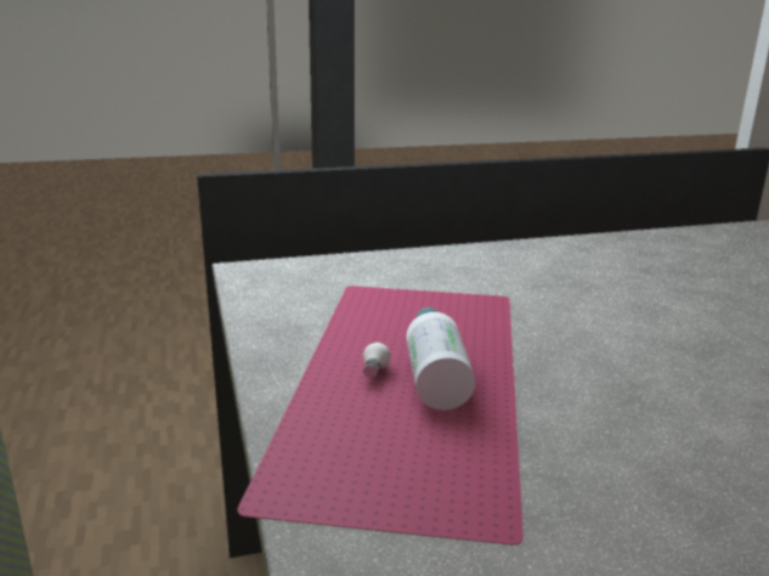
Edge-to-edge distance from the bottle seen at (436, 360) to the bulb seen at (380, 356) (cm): 2.1
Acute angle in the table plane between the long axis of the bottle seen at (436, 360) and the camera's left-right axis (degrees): 87
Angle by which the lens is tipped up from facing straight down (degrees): 68
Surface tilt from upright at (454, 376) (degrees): 0
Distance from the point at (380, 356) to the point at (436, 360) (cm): 9.9
